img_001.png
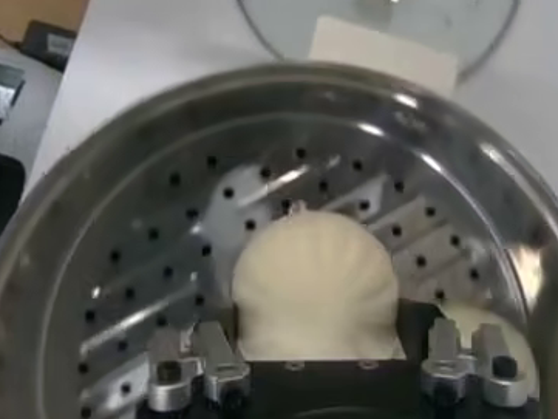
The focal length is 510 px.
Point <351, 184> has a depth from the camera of 12.0 inches.
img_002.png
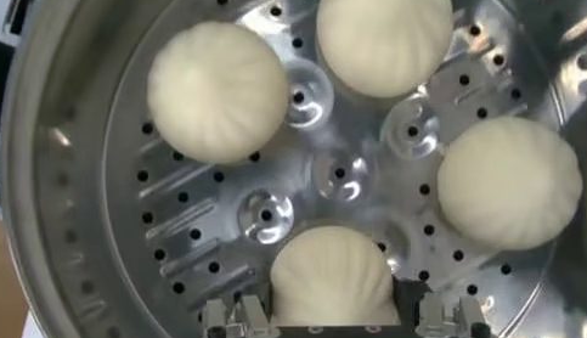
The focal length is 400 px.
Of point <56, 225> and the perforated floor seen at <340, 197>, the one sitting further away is the perforated floor seen at <340, 197>.
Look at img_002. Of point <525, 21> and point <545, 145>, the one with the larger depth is point <525, 21>.
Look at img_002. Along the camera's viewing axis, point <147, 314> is 9.2 inches out.
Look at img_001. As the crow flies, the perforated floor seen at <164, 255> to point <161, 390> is 6.3 inches.
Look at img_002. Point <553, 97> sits 9.0 inches from the camera.
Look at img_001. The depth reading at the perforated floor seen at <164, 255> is 11.8 inches.
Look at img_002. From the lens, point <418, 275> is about 9.5 inches away.
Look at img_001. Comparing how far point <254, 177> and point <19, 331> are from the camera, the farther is point <254, 177>.
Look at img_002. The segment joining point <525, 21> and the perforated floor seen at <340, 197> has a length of 5.8 inches.
